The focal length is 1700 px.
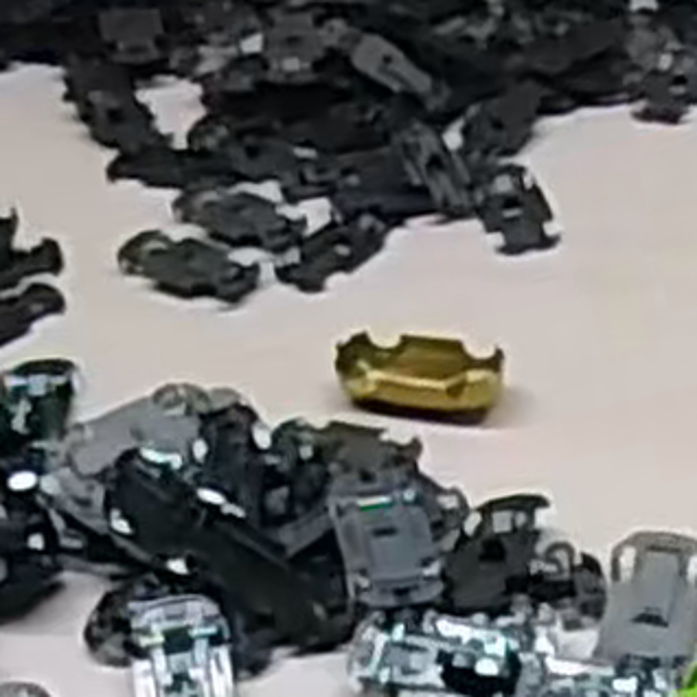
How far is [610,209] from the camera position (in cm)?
73.3

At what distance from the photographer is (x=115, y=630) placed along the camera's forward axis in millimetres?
557

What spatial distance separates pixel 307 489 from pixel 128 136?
0.288m

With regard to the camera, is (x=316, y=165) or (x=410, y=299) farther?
(x=316, y=165)

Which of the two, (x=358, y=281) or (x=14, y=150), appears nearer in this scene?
(x=358, y=281)

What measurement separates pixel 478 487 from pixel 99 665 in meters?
0.143

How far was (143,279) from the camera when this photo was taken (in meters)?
0.723

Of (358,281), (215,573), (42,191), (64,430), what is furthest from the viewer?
(42,191)

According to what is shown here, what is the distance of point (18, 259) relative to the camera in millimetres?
750

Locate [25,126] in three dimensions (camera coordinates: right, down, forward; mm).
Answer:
(-153, -105, 834)

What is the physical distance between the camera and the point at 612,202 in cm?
73.5

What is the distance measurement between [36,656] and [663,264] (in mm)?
304

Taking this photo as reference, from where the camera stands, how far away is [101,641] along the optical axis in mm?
557

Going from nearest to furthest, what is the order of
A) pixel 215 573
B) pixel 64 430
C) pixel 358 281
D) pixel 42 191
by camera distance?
pixel 215 573, pixel 64 430, pixel 358 281, pixel 42 191

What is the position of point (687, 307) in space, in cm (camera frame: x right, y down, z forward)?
(13.5, -1.6, 67.6)

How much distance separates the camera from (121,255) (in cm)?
73.5

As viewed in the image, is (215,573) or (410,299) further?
(410,299)

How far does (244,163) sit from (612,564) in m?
0.316

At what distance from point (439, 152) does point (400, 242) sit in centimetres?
5.3

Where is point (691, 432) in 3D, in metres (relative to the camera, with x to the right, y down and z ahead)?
(0.125, 0.030, 0.611)

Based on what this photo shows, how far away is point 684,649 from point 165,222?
0.329 meters

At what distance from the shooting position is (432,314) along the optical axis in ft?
2.254

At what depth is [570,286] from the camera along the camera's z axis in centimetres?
69.4
